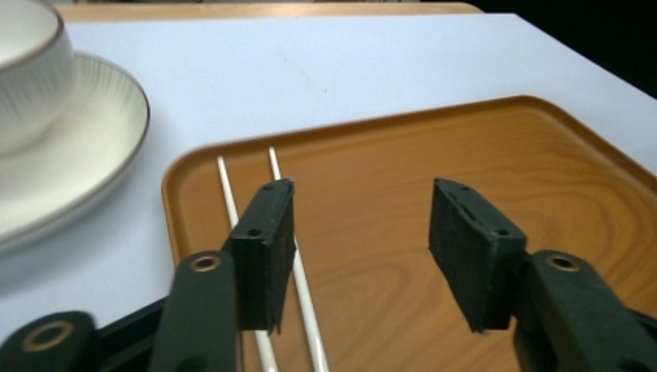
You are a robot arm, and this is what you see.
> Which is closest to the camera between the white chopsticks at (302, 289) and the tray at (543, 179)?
The white chopsticks.
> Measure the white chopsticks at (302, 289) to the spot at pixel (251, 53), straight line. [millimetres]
257 mm.
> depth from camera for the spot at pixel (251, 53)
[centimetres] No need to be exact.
34 cm.
